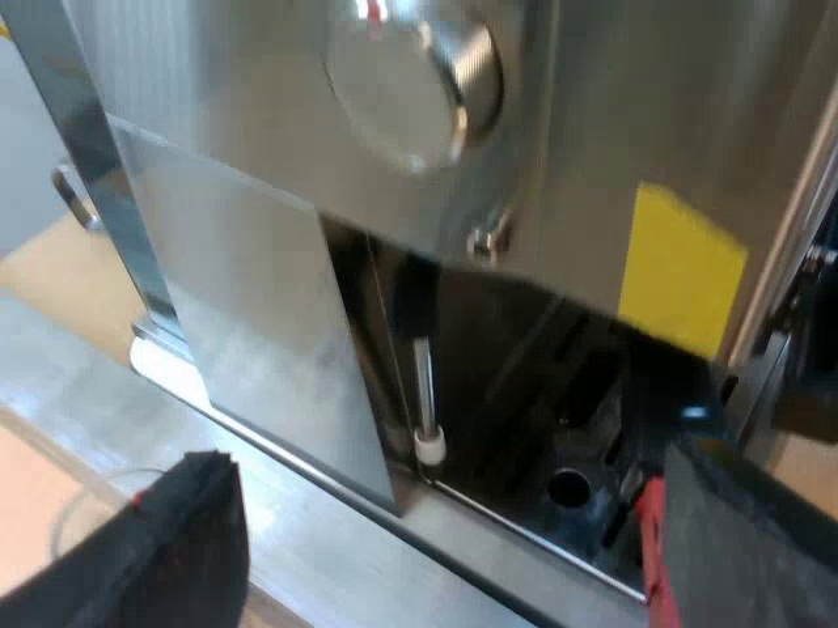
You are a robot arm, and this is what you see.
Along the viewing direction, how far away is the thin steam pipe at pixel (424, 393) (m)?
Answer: 0.302 m
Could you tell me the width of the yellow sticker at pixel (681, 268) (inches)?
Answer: 1.0 in
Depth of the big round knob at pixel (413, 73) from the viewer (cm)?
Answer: 16.5 cm
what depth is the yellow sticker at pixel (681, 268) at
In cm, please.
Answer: 17.8 cm
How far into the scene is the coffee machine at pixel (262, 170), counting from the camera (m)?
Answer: 0.239 m
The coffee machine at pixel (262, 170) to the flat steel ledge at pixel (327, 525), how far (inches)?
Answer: 6.9 in
